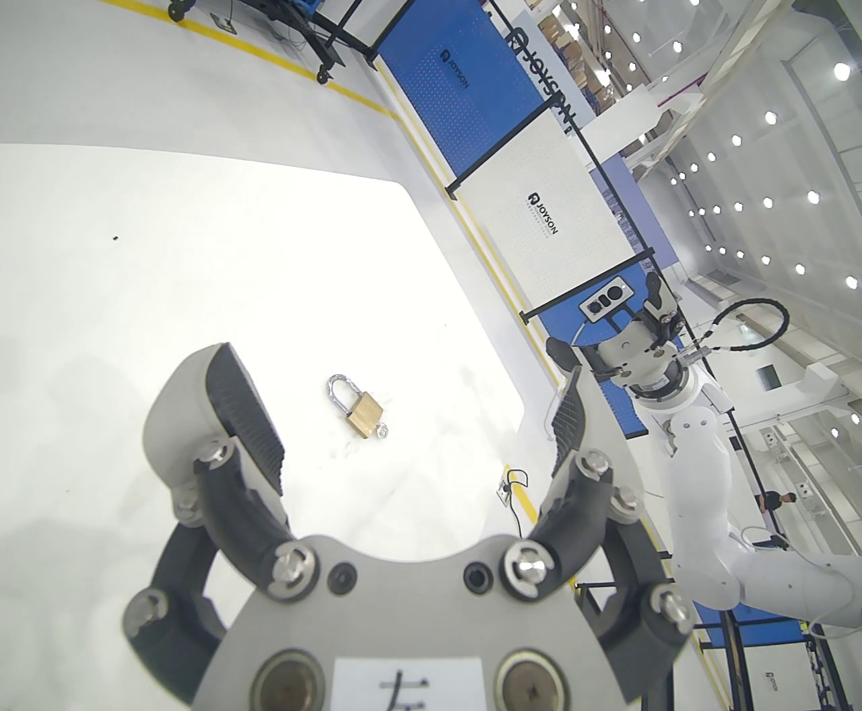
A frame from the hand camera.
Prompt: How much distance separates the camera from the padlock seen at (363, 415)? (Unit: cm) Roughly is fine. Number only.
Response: 37

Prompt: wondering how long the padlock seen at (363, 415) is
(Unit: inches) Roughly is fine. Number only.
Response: 4

